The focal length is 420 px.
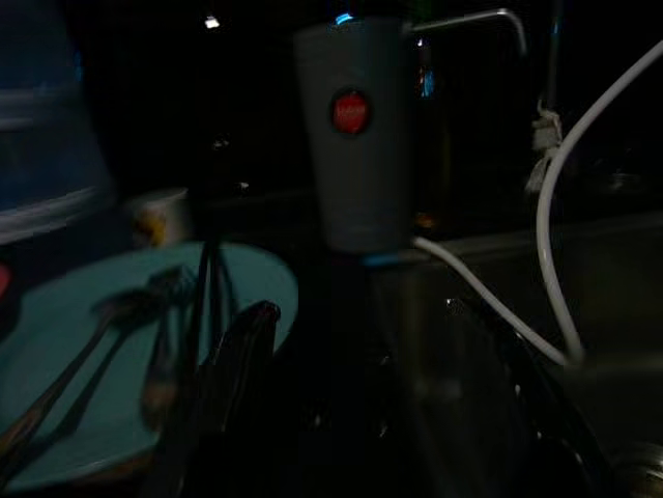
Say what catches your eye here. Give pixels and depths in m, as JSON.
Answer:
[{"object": "small white cup", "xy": [161, 214], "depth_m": 0.531}]

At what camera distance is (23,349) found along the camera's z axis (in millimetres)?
272

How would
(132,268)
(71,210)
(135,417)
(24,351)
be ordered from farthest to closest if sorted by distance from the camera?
1. (71,210)
2. (132,268)
3. (24,351)
4. (135,417)

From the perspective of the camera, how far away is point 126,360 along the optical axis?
25.2cm

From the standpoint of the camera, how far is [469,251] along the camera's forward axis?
0.532m

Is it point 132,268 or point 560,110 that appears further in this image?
point 560,110

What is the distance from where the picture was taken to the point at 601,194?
56.2cm

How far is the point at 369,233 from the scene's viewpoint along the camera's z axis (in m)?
0.484

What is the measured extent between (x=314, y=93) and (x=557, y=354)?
372mm

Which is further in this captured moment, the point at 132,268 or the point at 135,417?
the point at 132,268

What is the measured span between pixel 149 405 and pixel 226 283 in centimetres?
12.7

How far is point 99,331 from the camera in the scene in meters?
0.275

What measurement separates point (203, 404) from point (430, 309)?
47.0 centimetres

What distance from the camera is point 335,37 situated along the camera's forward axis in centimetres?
41.3

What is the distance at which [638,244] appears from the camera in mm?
532

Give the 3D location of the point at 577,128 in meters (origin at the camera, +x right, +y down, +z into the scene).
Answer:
(0.243, -0.119, 0.420)

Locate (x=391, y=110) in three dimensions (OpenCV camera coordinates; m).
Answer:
(0.058, -0.141, 0.439)

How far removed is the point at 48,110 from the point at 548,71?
560 mm
